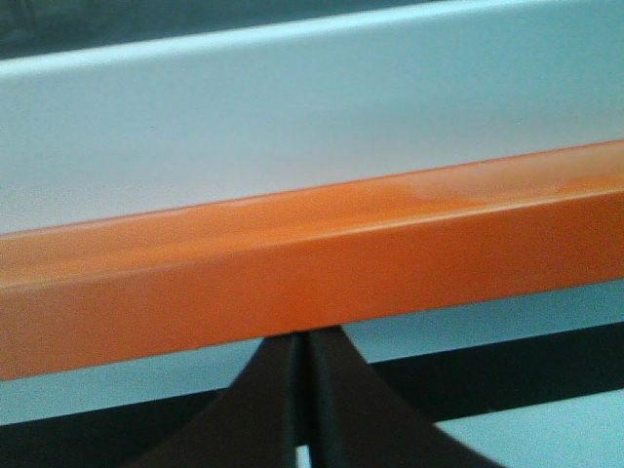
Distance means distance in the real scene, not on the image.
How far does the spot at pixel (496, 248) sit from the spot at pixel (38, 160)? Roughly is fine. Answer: ~11 cm
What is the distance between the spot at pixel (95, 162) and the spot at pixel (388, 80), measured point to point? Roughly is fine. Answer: ~7 cm
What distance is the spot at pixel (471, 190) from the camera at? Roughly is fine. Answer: ~11 cm
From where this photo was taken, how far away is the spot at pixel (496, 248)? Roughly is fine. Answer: ~10 cm
